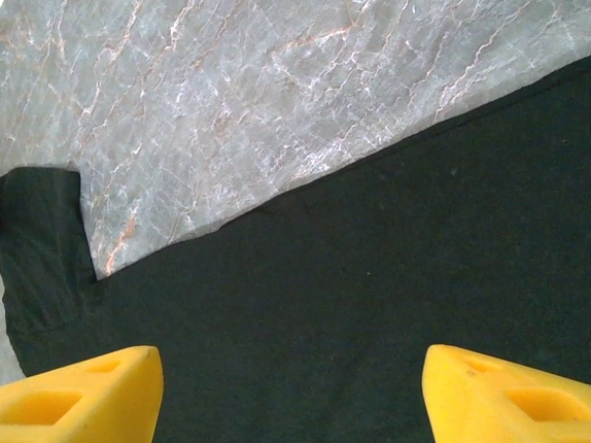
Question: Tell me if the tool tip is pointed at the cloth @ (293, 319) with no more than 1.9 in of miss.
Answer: No

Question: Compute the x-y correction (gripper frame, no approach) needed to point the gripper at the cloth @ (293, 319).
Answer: To line the gripper up with the cloth @ (293, 319) in its own frame, it should move 0.002 m to the right and 0.098 m down.

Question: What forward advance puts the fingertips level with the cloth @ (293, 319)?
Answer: Only counting the approach direction, the cloth @ (293, 319) is forward of the fingertip plane by 0.129 m.

